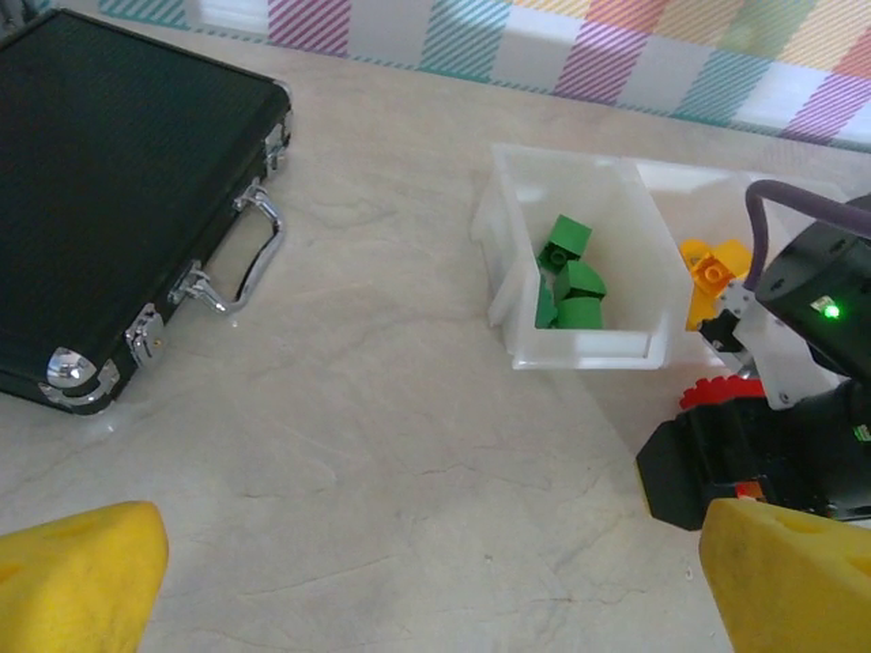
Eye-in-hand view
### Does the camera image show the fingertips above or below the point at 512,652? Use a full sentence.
In the camera image, the fingertips are above the point at 512,652.

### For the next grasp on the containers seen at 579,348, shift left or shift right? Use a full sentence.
With respect to the fingers, the containers seen at 579,348 is located on the right.

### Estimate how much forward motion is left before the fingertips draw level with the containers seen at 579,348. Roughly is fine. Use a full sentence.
The forward offset of the containers seen at 579,348 from the gripper's fingertips along the approach axis is 27cm.

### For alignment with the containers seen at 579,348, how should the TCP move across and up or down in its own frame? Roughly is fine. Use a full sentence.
The alignment correction needed for the containers seen at 579,348 in gripper coordinates is 11cm to the right and 11cm down.

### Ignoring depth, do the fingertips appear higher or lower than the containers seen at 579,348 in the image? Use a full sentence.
The fingertips are lower in the image.

